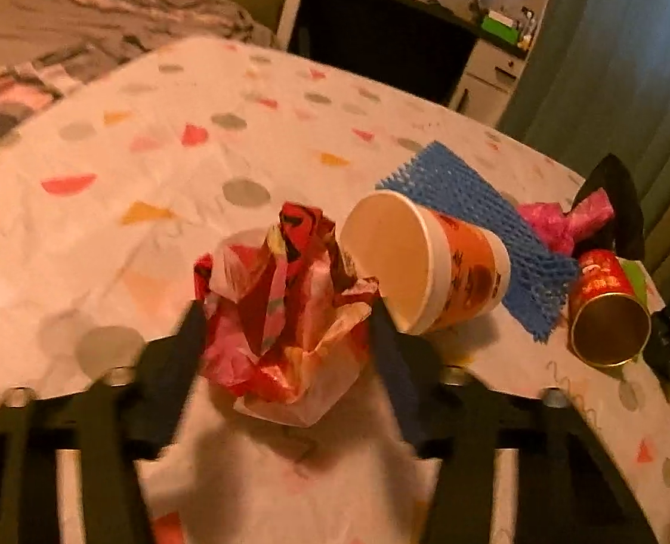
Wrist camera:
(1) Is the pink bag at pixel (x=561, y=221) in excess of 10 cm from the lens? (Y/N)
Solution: Y
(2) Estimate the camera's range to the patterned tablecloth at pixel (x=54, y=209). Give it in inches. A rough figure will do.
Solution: Looks like 6 in.
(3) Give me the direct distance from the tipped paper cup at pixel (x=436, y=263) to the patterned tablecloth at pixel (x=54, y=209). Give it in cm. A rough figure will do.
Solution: Roughly 20 cm.
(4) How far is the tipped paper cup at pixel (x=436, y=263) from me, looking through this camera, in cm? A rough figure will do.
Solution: Its depth is about 14 cm.
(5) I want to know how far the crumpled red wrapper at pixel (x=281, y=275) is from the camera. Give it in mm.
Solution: About 102 mm.
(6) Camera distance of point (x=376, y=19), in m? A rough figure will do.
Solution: 1.19 m or so.
